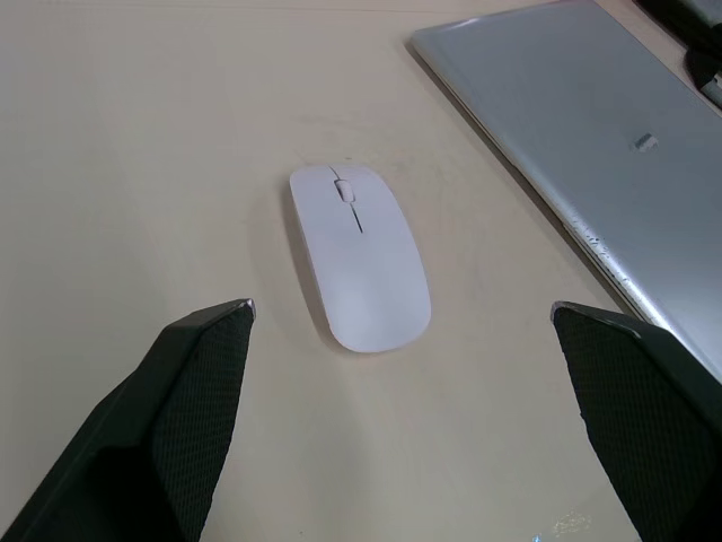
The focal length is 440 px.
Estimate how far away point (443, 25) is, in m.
0.354
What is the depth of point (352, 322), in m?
0.206
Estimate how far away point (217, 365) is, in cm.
8.0
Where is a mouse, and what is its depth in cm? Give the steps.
Position in the image: (360, 256)
Endpoints: (311, 269), (414, 240)
Apparent span = √((414 - 311)² + (269 - 240)²) = 107 px
Physical span ≈ 5.6 cm
Depth = focal length × physical span / apparent span = 440 × 5.6 / 107 = 23.0 cm
